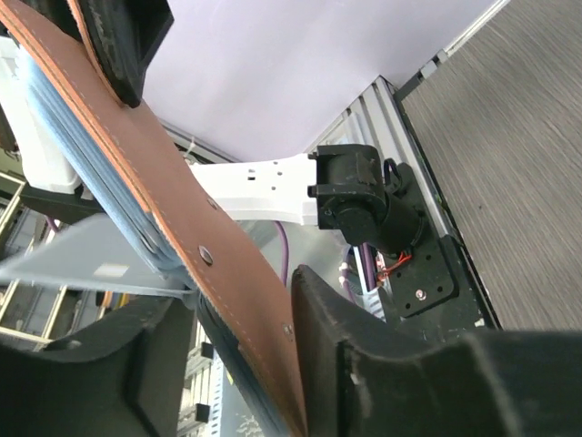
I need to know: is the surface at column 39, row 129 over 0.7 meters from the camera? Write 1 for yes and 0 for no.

0

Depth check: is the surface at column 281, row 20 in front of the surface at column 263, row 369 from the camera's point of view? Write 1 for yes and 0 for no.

0

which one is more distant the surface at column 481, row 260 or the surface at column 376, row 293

The more distant is the surface at column 376, row 293.

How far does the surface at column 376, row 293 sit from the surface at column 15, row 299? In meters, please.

Roughly 3.655 meters in a straight line.

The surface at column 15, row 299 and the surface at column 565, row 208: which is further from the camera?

That's the surface at column 15, row 299.

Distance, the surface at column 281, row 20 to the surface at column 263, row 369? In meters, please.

Around 0.589 meters, point to point.

